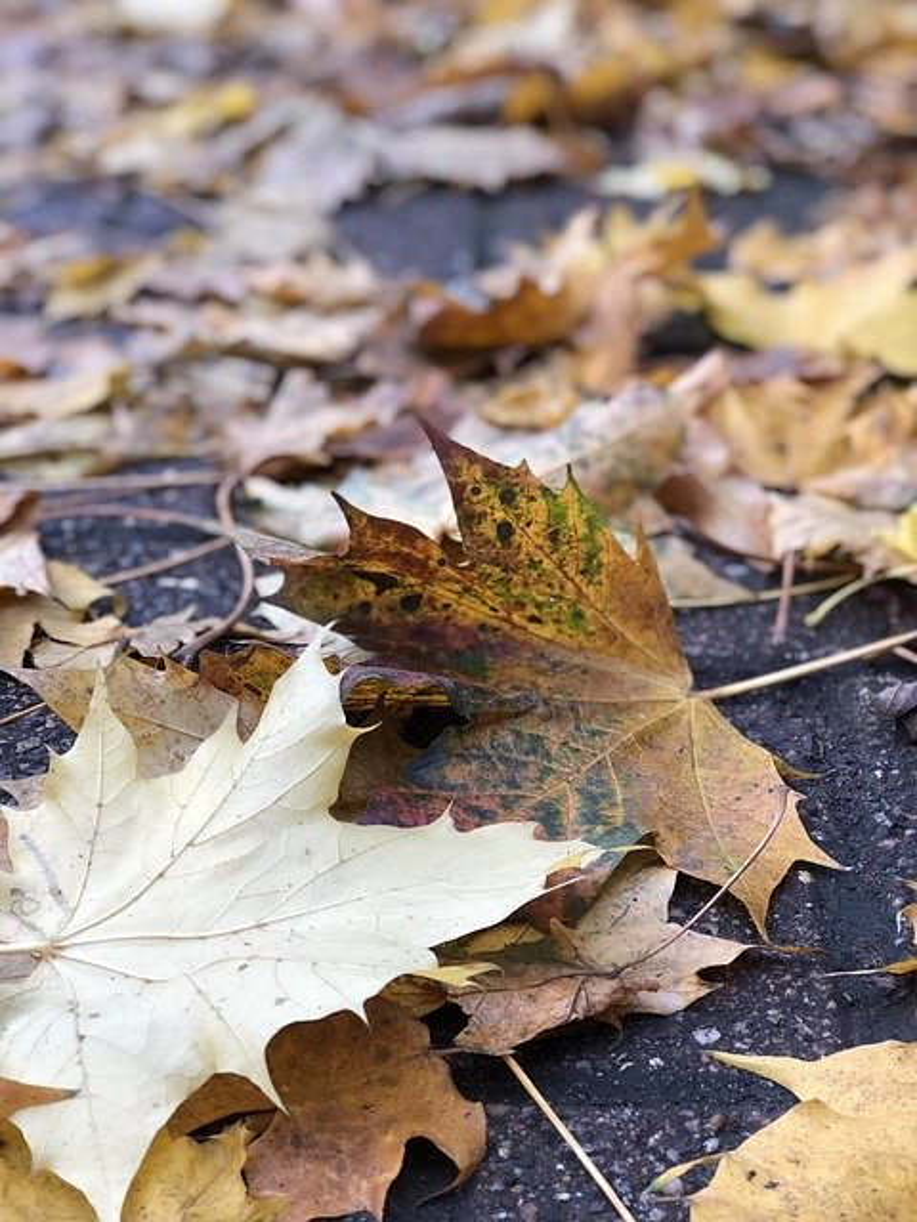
the green and brown spotted leaf at (554,682) vs the small stick at (761,594) nearer camera	the green and brown spotted leaf
measured distance the small stick at (761,594) to the green and brown spotted leaf at (554,682)	11.8 cm
